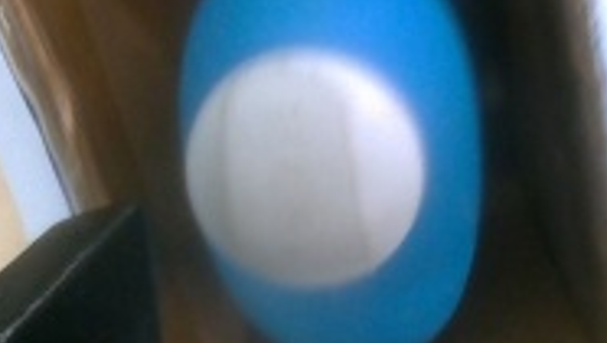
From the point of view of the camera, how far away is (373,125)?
0.09 meters

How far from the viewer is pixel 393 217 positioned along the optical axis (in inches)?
3.69

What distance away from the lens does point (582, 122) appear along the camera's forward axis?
0.12m

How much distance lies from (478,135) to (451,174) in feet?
0.03

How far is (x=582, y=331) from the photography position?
0.16 meters

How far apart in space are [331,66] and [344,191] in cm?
1.6

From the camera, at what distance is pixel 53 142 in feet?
0.45

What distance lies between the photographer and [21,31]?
0.13m

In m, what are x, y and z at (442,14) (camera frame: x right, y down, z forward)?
(0.023, -0.026, 0.118)

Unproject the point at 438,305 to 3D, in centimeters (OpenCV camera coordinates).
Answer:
(2.7, 2.6, 13.5)

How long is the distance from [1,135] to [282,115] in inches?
10.65

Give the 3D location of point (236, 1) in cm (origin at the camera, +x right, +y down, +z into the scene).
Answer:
(-1.0, -2.7, 11.7)

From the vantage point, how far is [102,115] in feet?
0.49

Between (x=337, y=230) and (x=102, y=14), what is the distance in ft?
0.30

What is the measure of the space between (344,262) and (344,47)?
0.03m

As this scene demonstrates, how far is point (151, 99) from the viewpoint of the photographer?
17.4 centimetres

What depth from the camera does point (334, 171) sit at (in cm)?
9.1

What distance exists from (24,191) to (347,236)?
27.3 cm
